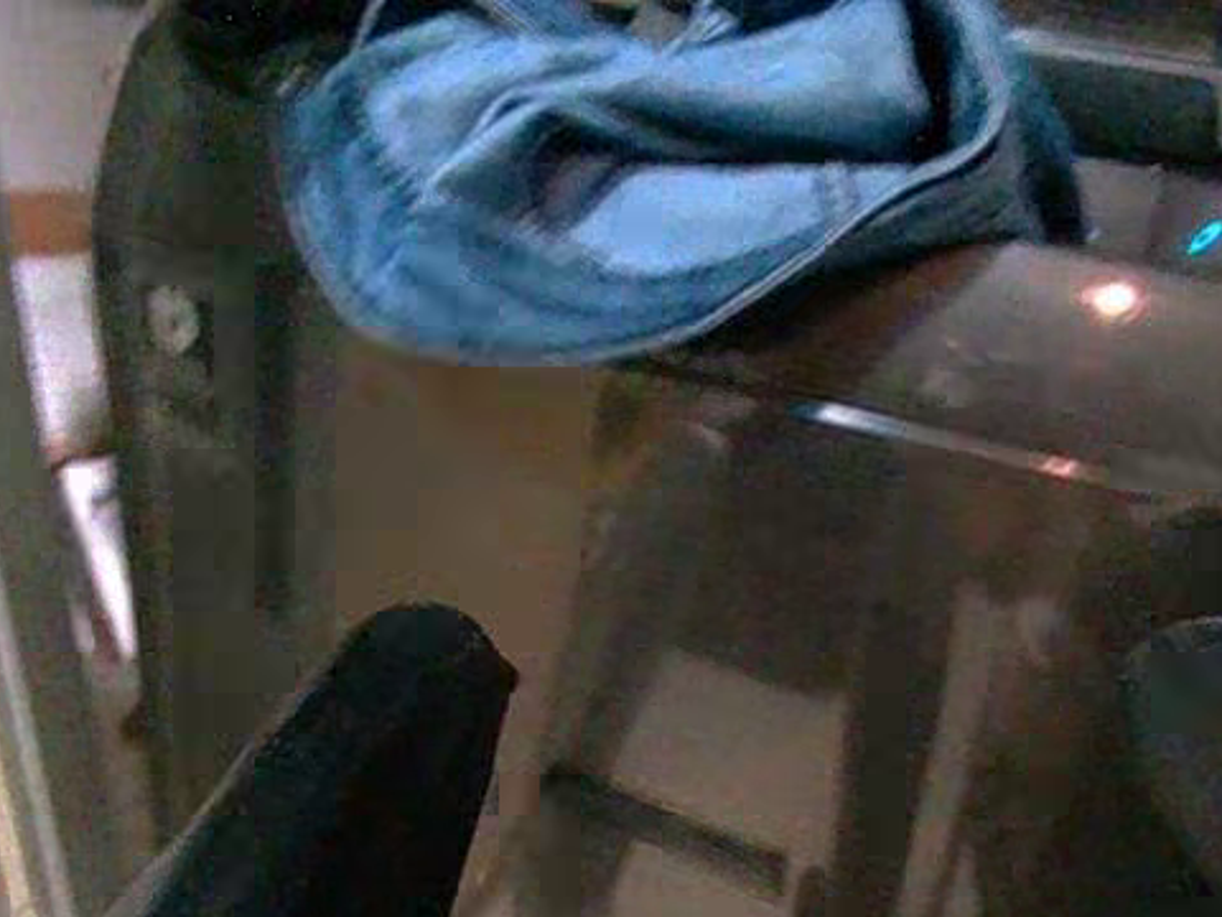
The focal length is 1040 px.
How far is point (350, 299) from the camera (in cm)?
26.7
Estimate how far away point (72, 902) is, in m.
0.442
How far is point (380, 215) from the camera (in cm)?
25.8
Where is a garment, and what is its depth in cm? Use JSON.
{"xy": [645, 179], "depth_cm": 23.9}
